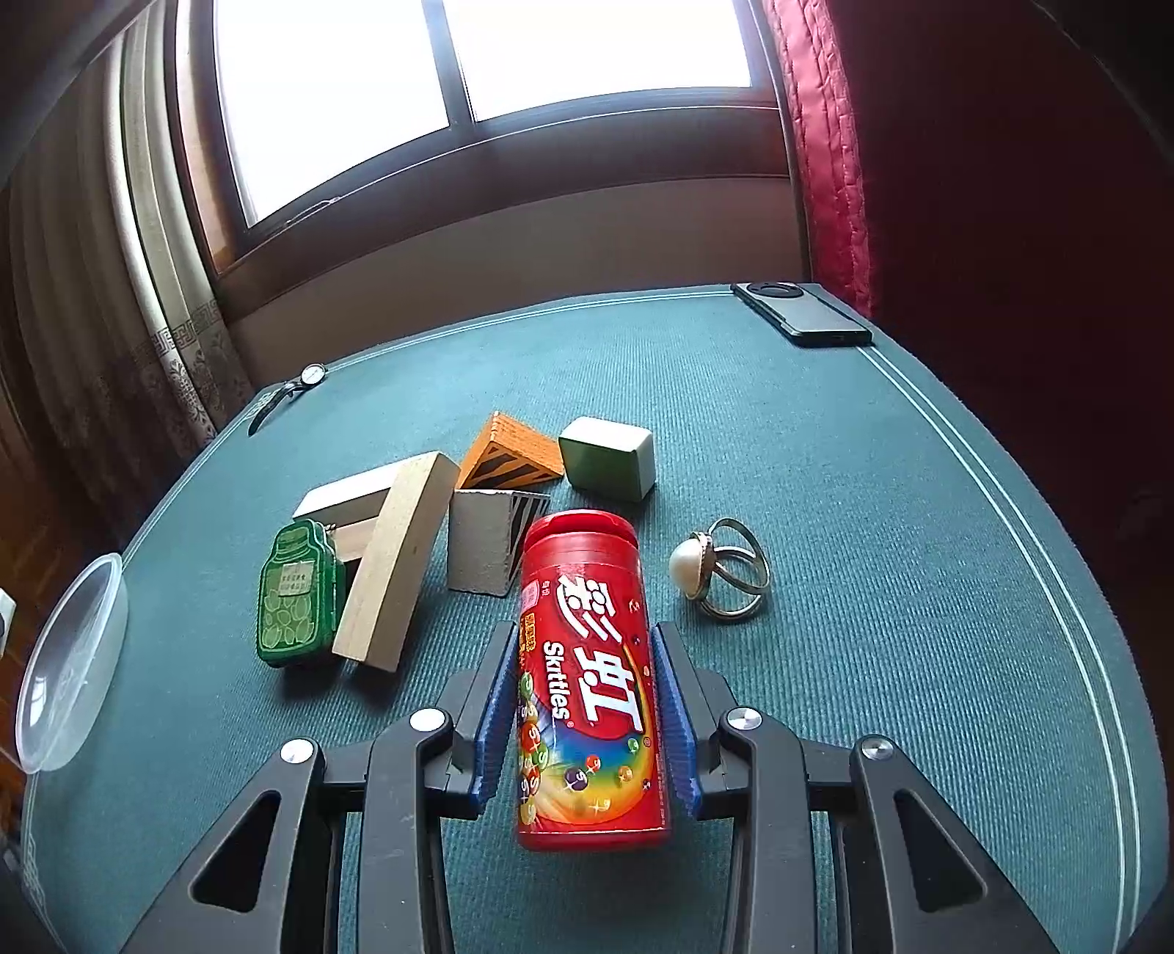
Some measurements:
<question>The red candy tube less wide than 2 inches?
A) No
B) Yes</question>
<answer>B</answer>
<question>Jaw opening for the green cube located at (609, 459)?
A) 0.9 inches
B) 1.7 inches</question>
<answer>B</answer>
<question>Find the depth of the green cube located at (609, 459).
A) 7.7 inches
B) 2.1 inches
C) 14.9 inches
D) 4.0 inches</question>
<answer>A</answer>
